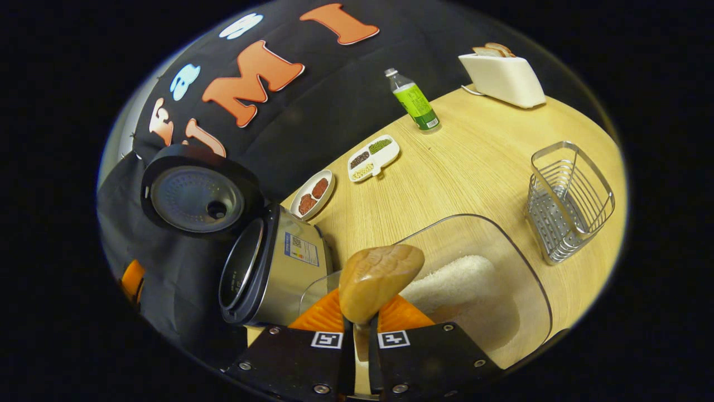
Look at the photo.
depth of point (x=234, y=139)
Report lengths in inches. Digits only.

22

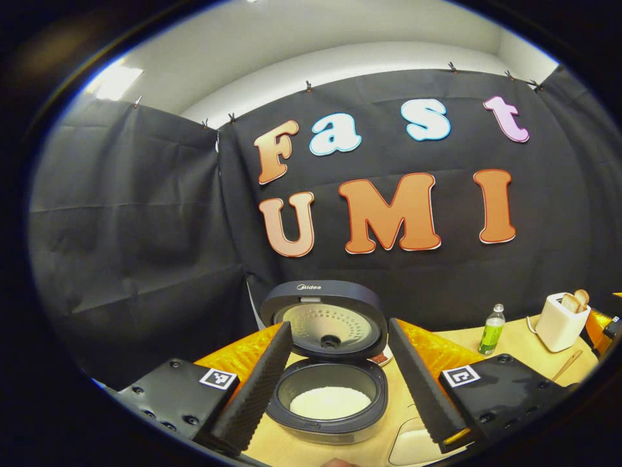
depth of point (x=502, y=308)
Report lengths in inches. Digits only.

13

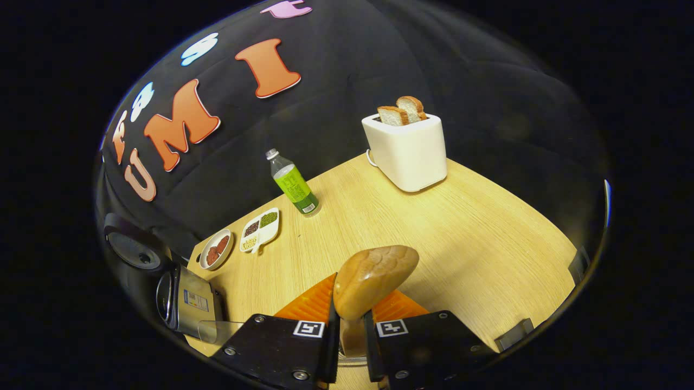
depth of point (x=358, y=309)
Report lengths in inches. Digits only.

3

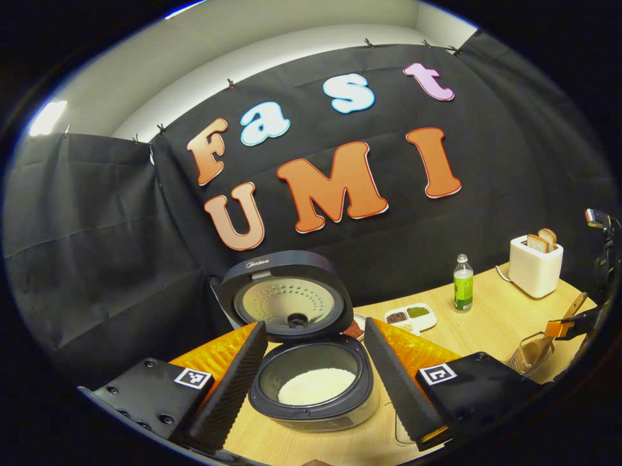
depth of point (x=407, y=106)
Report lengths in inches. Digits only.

23

